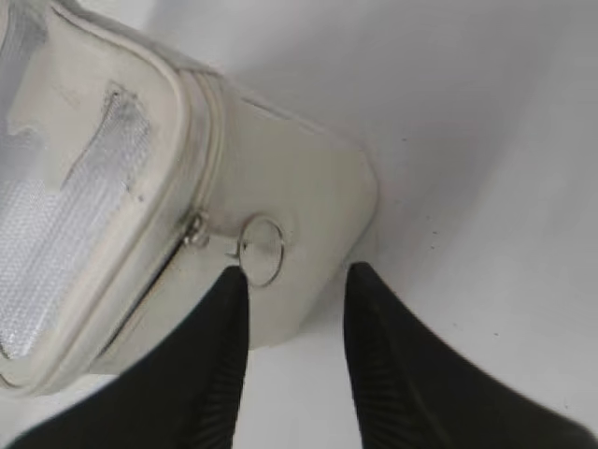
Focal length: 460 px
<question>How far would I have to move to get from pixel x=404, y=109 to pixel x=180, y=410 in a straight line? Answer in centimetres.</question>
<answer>15.9cm.</answer>
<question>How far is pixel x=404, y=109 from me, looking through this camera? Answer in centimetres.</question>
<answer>19.4cm.</answer>
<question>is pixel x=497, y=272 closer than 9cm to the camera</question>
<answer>Nope.</answer>
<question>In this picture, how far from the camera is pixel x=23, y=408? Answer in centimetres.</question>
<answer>31.9cm.</answer>
